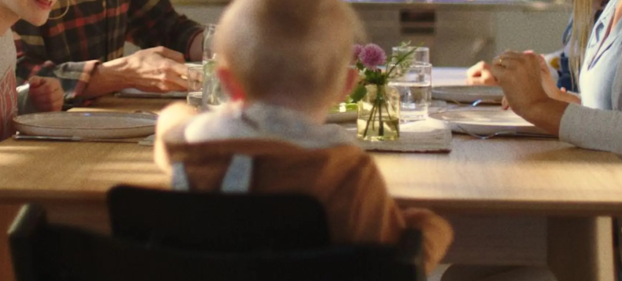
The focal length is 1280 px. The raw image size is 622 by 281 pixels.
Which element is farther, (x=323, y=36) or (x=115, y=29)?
(x=115, y=29)

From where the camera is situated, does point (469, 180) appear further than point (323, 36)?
Yes

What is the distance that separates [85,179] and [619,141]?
2.54 ft

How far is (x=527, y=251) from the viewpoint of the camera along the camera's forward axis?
1.79 metres

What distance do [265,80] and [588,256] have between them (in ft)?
1.85

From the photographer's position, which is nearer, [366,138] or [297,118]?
[297,118]

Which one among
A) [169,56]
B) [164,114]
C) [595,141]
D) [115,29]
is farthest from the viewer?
[115,29]

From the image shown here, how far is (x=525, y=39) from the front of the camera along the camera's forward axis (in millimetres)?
5135

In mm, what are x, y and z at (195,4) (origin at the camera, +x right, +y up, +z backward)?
(-480, 563, -5298)

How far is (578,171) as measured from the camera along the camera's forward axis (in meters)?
1.75

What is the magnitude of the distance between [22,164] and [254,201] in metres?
0.67

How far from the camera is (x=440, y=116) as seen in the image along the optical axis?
2.27 metres

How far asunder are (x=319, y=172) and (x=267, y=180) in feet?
0.18

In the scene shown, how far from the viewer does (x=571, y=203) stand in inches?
60.9

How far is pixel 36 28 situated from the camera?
280 centimetres

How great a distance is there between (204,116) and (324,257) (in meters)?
0.34

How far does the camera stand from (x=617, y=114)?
6.24 feet

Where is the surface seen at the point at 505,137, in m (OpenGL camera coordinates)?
(0.31, 0.01, -2.08)

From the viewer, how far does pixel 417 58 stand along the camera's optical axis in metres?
2.20

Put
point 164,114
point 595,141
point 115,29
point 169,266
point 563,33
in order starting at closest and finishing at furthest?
point 169,266 < point 164,114 < point 595,141 < point 115,29 < point 563,33

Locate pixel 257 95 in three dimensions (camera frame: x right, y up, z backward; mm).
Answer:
(-58, 49, -1396)

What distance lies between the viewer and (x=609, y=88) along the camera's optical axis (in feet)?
7.00

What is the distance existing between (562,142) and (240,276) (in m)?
0.96
